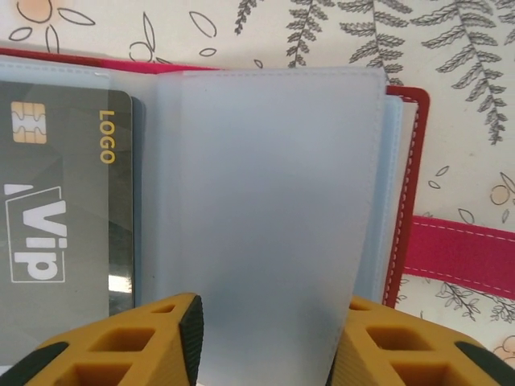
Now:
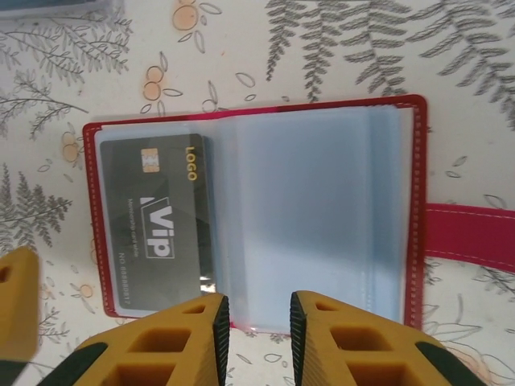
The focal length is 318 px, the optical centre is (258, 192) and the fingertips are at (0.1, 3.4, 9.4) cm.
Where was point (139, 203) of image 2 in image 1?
[3, 192]
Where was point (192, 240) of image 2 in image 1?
[100, 255]
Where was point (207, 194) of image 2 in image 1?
[131, 186]
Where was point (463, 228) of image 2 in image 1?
[437, 244]
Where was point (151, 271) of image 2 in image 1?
[20, 303]
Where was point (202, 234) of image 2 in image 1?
[117, 246]
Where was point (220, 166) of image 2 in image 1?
[156, 146]
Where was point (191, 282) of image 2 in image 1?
[93, 315]
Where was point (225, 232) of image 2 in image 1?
[156, 242]
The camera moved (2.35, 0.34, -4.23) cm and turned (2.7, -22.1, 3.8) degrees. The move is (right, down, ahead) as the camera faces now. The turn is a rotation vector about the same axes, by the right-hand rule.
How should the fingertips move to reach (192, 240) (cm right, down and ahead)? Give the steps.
Same point in image 1: (100, 255)
Lens distortion: small
Corrected for the turn = (100, 255) rotated by (-2.7, 22.1, -3.8) degrees = (237, 269)
Parallax in x = 237 - 192 = 45 px
Pixels from centre = 237 - 258 = -21 px
Depth = (focal length * move right - pixels from centre * move ahead) / parallax = (318 * 2.35 - (-21) * (-4.23)) / 45 = (747.3 - 88.83) / 45 = 658.47 / 45 = 14.6 cm
Right of the camera = (x - centre x) * depth / focal length = (192 - 258) * 14.6 / 318 = -3.0 cm
Down from the camera = (y - centre y) * depth / focal length = (240 - 192) * 14.6 / 318 = 2.2 cm
From the fingertips = (right, down, depth) - fingertips = (-3.0, 2.2, 14.6) - (0.1, 3.4, 9.4) = (-3.1, -1.2, 5.2) cm
Would the fingertips close on that exact spot? no
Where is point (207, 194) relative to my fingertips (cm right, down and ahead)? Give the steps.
Same point in image 1: (131, 186)
Lens distortion: small
Corrected for the turn = (131, 186) rotated by (-2.7, 22.1, -3.8) degrees = (260, 205)
Parallax in x = 260 - 207 = 53 px
Pixels from centre = 260 - 258 = 2 px
Depth = (focal length * move right - pixels from centre * move ahead) / parallax = (318 * 2.35 - 2 * (-4.23)) / 53 = (747.3 - (-8.46)) / 53 = 755.76 / 53 = 14.3 cm
Right of the camera = (x - centre x) * depth / focal length = (207 - 258) * 14.3 / 318 = -2.3 cm
Down from the camera = (y - centre y) * depth / focal length = (194 - 192) * 14.3 / 318 = 0.1 cm
From the fingertips = (right, down, depth) - fingertips = (-2.3, 0.1, 14.3) - (0.1, 3.4, 9.4) = (-2.4, -3.3, 4.9) cm
Would the fingertips close on that exact spot? no
